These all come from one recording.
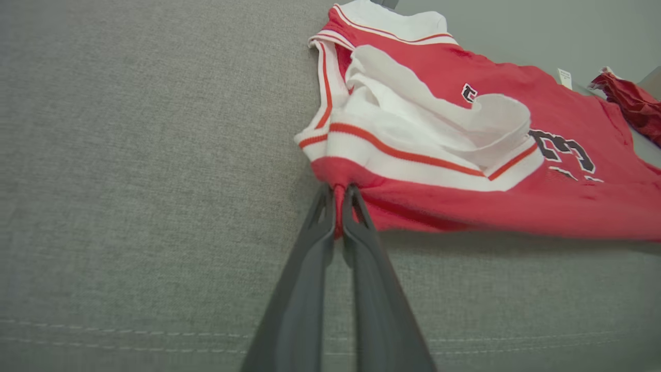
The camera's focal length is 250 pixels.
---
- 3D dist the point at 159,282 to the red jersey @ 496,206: 182mm.
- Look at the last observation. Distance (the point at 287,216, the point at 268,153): 41mm.
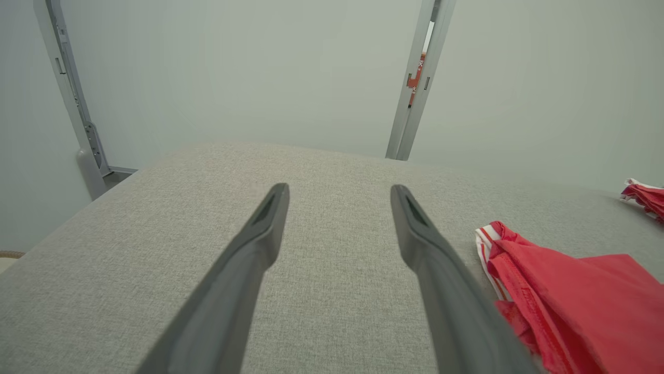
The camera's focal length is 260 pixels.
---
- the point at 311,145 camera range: 820mm.
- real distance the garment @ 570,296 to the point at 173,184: 451mm.
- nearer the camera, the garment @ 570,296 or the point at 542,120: The garment @ 570,296.
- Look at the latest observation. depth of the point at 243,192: 340mm.
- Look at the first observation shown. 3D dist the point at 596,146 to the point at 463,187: 263mm.
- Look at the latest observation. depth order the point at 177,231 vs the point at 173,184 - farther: The point at 173,184.
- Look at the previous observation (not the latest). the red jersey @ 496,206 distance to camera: 148mm.
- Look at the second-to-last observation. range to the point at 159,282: 110mm.
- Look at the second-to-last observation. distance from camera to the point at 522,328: 149mm.
